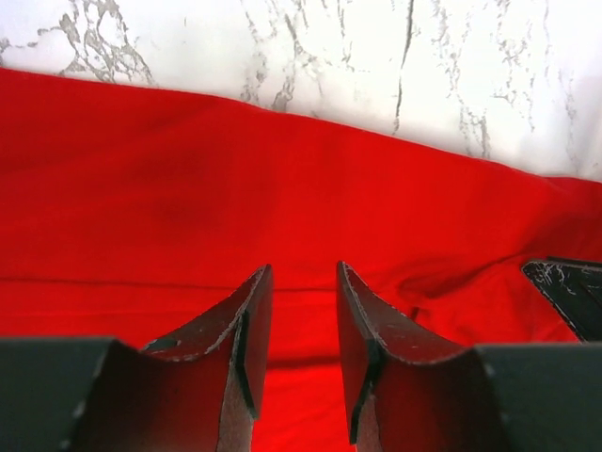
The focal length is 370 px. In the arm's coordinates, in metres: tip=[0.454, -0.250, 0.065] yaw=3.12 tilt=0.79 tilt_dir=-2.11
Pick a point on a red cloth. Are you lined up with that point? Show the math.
Red cloth: at (147, 198)
Spot straight below the gripper: (263, 247)
Offset right in the image ≈ -0.053 m
Offset up in the image ≈ 0.029 m
Image right, in the arm's axes = (cos(yaw), sin(yaw)) = (cos(3.12), sin(3.12)) = (-1.000, 0.022)
Image up, in the arm's axes = (-sin(yaw), cos(yaw)) = (-0.022, -1.000)
Move = offset right × image right + offset up × image up = -0.053 × (-1.000, 0.022) + 0.029 × (-0.022, -1.000) = (0.052, -0.030) m
New position = tip + move = (0.454, -0.250) + (0.052, -0.030) = (0.506, -0.280) m
Distance to move = √(0.052² + (-0.030)²) = 0.060 m
Lined up (within 0.02 m)? 0.060 ≥ 0.02, so no
